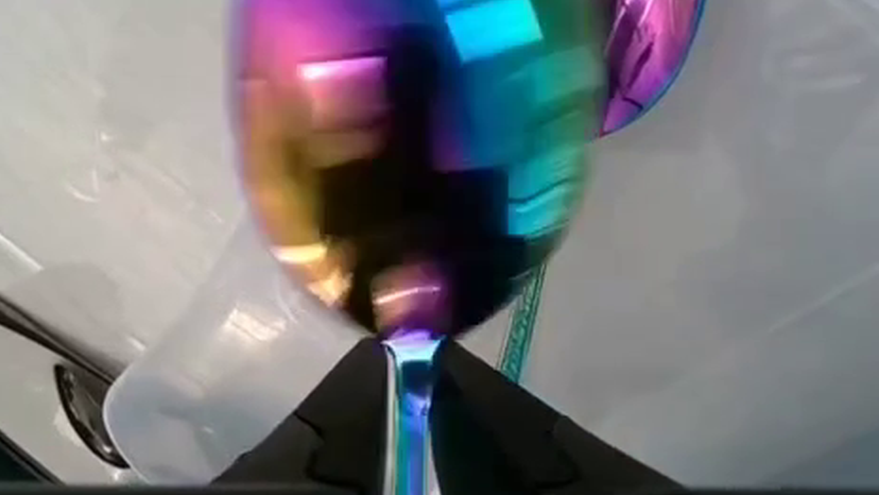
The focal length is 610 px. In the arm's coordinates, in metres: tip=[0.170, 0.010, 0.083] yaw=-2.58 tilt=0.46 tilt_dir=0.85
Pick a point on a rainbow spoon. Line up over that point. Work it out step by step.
Rainbow spoon: at (422, 127)
Going straight down, the gripper lands at: (515, 198)
Error right in the image ≈ -0.001 m
Error up in the image ≈ 0.042 m
Image right, in the arm's axes = (cos(yaw), sin(yaw)) = (cos(-2.58), sin(-2.58)) = (-0.846, -0.533)
Image up, in the arm's axes = (-sin(yaw), cos(yaw)) = (0.533, -0.846)
Move = error right × image right + error up × image up = -0.001 × (-0.846, -0.533) + 0.042 × (0.533, -0.846) = (0.023, -0.035) m
Goal = tip + move = (0.170, 0.010) + (0.023, -0.035) = (0.193, -0.025) m
Distance to move = √(0.023² + (-0.035)²) = 0.042 m
Already lined up (within 0.02 m)? 0.042 ≥ 0.02, so no
